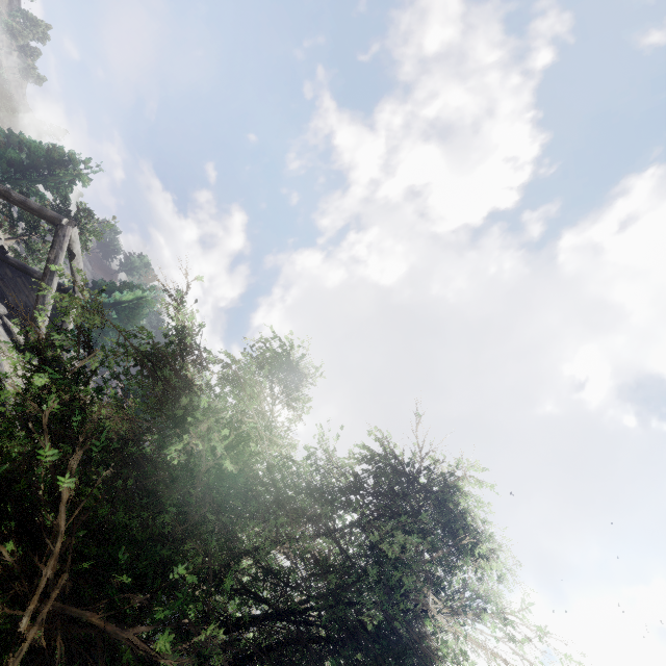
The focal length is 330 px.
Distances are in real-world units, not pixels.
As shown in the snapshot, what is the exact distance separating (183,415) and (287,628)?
2376 millimetres

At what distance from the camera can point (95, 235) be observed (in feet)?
70.8

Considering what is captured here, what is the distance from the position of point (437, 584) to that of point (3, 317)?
13688mm

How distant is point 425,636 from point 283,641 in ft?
5.21

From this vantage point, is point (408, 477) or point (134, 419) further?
point (408, 477)

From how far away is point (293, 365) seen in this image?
541 cm

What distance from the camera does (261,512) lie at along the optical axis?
11.0 feet

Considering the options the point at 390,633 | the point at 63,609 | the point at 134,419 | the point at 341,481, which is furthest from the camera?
the point at 341,481

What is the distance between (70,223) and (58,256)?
165 centimetres

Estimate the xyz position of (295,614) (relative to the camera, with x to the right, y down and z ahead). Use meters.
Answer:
(-0.35, 2.62, 3.10)

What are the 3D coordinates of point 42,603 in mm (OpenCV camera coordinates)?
(-881, 818, 1009)

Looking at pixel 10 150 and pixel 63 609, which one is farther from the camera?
pixel 10 150

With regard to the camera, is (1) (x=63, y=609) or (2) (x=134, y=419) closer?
(1) (x=63, y=609)

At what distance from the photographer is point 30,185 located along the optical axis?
81.8 ft

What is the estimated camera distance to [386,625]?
8.55 feet

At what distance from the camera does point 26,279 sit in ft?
48.5

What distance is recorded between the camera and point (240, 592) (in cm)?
314

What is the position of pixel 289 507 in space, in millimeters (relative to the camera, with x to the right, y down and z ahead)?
(-488, 1968, 3760)

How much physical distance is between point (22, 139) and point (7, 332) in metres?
22.7

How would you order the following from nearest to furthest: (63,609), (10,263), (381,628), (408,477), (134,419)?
1. (63,609)
2. (134,419)
3. (381,628)
4. (408,477)
5. (10,263)

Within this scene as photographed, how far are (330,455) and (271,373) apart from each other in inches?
70.6

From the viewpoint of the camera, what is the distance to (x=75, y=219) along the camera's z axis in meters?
20.7

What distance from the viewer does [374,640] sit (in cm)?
267
